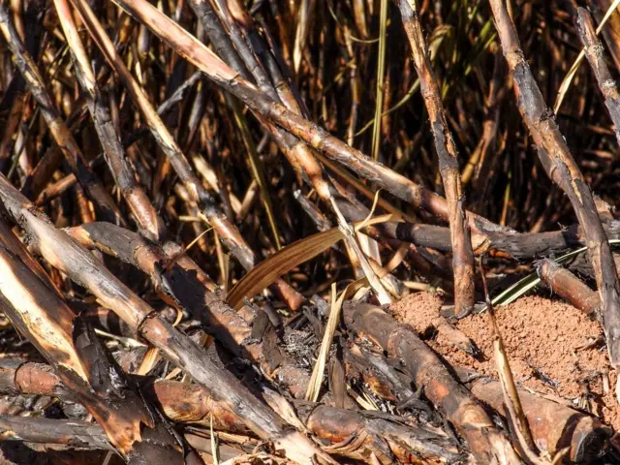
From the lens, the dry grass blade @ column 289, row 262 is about 1.111 meters away.
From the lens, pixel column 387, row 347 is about 0.975 meters away.
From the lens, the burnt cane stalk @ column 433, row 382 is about 0.898 meters away.
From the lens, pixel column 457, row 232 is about 0.997 meters away.
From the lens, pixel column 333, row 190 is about 1.194 meters away.
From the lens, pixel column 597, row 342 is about 0.944 meters away.
